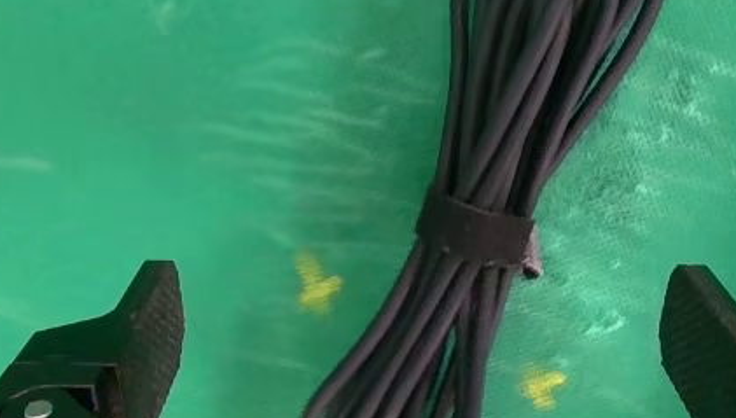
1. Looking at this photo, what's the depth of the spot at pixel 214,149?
The camera is 18.9 cm from the spot at pixel 214,149.
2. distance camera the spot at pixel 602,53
About 15.7 cm.
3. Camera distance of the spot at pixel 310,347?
Depth: 19.3 cm.
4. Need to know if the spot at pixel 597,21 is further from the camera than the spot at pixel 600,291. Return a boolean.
False
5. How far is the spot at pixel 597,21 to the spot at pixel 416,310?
Approximately 7.0 cm.
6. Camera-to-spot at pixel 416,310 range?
I'd say 16.0 cm.
